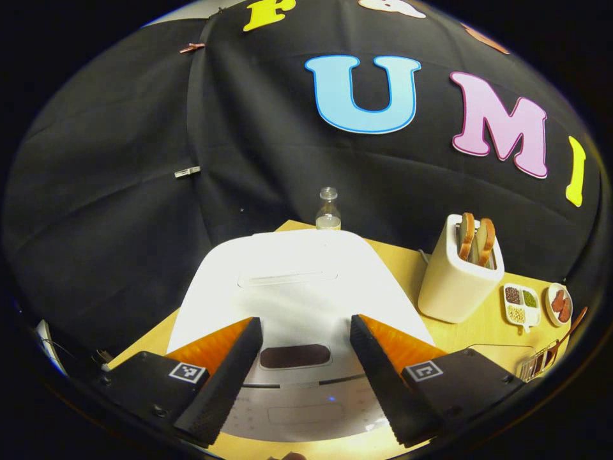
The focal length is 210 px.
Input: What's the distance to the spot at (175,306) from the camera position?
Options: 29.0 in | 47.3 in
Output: 29.0 in
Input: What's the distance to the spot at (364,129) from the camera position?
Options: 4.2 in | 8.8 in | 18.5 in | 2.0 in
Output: 18.5 in
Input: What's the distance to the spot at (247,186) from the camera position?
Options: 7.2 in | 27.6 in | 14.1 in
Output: 27.6 in
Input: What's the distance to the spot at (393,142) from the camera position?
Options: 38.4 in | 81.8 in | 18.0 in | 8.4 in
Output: 18.0 in
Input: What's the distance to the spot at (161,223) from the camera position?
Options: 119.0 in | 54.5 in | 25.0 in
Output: 25.0 in
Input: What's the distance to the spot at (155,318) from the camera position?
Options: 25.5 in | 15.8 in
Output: 25.5 in
